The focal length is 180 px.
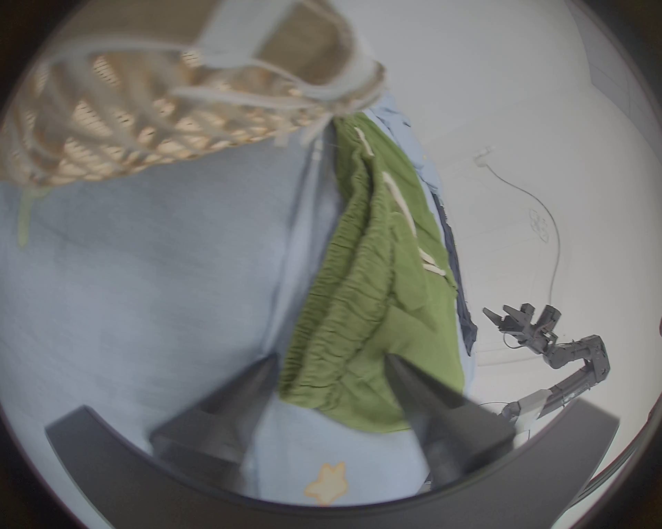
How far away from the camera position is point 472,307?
823mm

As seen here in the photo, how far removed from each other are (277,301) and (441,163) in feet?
5.677

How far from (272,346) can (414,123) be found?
1.972 metres

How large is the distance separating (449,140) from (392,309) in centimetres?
194.2

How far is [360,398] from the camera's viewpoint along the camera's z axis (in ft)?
0.306

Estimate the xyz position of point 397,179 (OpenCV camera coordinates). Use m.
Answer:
(0.082, -0.105, 0.199)

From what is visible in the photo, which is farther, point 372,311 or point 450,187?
point 450,187

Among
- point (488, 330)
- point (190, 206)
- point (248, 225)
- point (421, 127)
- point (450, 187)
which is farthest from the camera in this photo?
point (421, 127)

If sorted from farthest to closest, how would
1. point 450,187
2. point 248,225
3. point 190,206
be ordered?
1. point 450,187
2. point 248,225
3. point 190,206

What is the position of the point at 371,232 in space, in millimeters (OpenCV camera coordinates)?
(23, -18, 97)

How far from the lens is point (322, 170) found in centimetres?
14.1

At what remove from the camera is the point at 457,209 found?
103.4cm

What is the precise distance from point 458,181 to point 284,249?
148.9 cm

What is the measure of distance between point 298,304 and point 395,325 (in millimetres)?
56

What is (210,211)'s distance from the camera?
0.236 feet

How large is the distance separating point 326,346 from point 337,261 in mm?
44

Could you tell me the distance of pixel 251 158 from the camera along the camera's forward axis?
0.094 meters

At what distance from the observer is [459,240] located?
98.2 cm

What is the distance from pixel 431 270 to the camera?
0.751ft

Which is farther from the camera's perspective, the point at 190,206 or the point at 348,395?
the point at 348,395

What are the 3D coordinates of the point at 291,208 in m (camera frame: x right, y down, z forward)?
(-0.025, -0.035, 0.108)

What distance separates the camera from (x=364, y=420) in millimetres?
94
